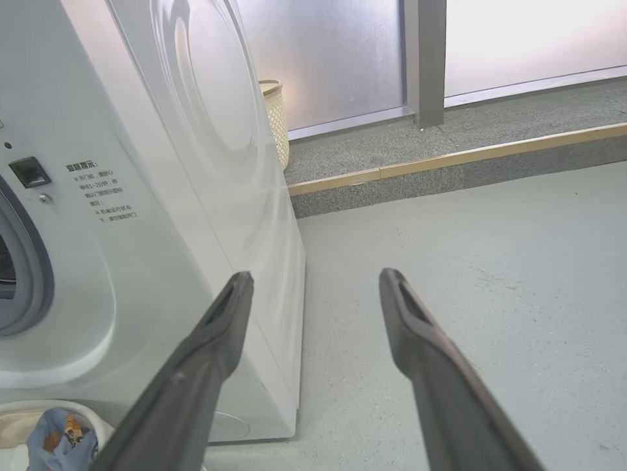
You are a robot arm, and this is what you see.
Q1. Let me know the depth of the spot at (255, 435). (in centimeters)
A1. about 47.2 cm

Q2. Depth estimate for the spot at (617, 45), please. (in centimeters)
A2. about 104.0 cm

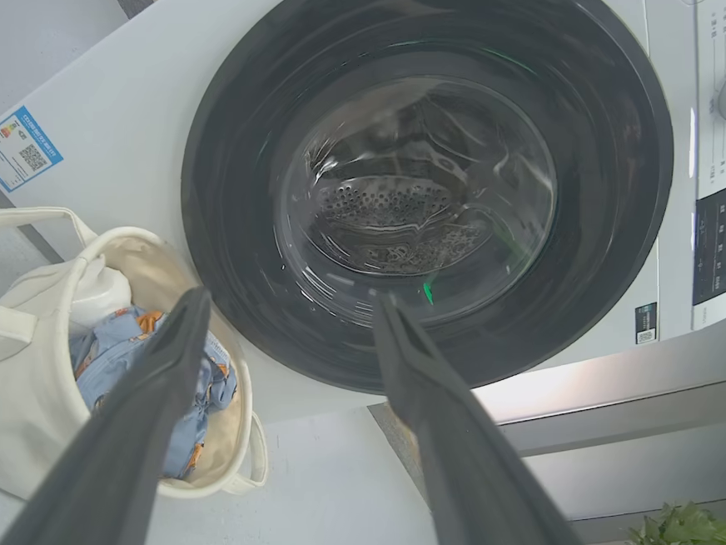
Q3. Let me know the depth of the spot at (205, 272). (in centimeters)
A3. about 47.6 cm

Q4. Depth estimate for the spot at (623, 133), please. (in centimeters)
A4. about 39.7 cm

